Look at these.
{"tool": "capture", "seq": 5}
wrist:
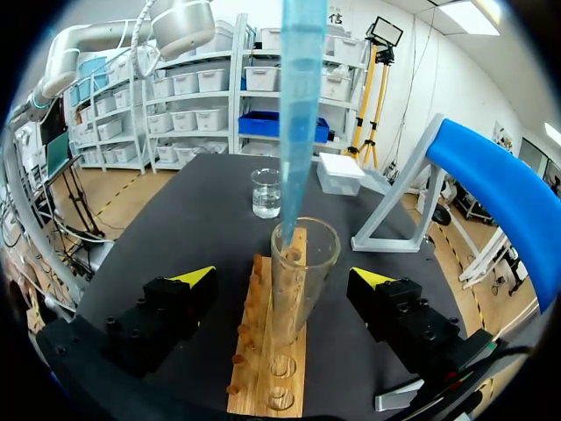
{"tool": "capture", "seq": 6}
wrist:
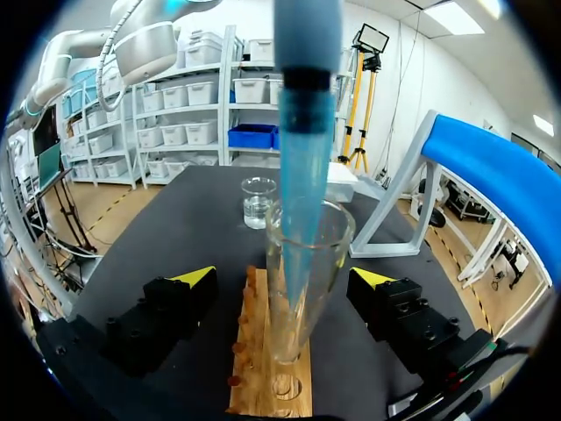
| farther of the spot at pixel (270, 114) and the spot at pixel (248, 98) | the spot at pixel (270, 114) |
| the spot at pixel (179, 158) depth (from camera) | 1959 mm |
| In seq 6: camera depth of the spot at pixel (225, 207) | 409 mm |
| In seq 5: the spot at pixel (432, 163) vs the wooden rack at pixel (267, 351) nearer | the wooden rack at pixel (267, 351) |
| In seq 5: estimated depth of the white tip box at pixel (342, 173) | 436 mm |
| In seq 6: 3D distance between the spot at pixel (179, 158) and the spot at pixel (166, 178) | 311 mm |
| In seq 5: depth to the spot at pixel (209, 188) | 445 mm |
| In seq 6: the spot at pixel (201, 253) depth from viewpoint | 284 mm |
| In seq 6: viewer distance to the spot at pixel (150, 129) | 1516 mm |
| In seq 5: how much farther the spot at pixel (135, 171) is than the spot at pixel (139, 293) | 1835 mm |
